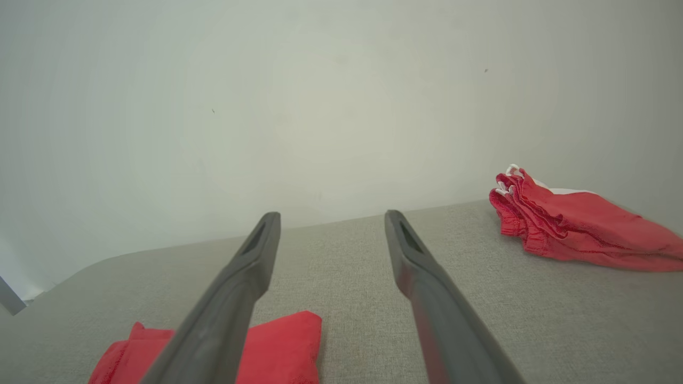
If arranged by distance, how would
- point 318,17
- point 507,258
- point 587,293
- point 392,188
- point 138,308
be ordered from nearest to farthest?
point 587,293, point 507,258, point 138,308, point 318,17, point 392,188

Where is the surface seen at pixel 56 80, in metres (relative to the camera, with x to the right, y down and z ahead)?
(-0.686, -0.318, 0.582)

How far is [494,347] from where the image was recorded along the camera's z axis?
5.8 cm

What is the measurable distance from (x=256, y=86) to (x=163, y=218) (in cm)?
44.5

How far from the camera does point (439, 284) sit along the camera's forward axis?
0.074m

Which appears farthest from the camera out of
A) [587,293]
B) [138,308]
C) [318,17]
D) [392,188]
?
[392,188]

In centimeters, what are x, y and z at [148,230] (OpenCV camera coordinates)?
(-54.6, 5.0, 72.1)

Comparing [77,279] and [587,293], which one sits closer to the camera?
[587,293]

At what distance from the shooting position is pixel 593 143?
51.9 centimetres

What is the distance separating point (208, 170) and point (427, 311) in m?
0.672

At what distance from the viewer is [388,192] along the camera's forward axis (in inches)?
23.84

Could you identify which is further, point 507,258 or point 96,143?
point 96,143

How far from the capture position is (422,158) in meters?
0.568

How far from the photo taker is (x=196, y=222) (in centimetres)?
69.4

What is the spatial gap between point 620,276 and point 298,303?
0.328 m

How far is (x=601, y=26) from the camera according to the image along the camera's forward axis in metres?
0.440

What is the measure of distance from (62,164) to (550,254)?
107.5cm

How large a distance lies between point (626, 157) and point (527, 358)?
1.987 feet

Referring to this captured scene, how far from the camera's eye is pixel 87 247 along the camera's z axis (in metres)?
0.778

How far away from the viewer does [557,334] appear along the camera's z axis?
206 mm

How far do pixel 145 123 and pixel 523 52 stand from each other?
817 millimetres

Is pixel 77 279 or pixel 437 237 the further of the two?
pixel 77 279

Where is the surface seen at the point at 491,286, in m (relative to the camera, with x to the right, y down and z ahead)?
(0.152, 0.075, 0.262)
